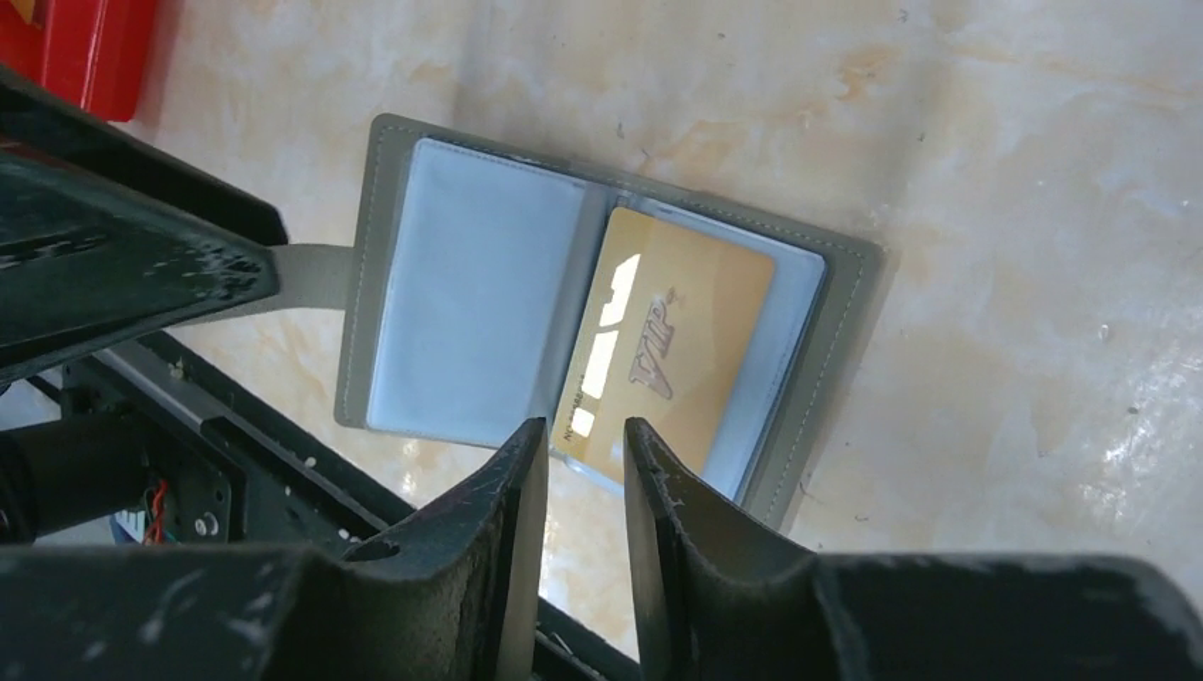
1. Is the gold credit card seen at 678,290 too wide for a parallel gripper with a 30 mm stroke?
Yes
2. Along the camera's axes, how far is it from the gold credit card seen at 678,290 to the red plastic two-compartment bin seen at 81,48 in each of left/right, up/down and forward/back?
272 mm to the left, then 125 mm up, then 106 mm forward
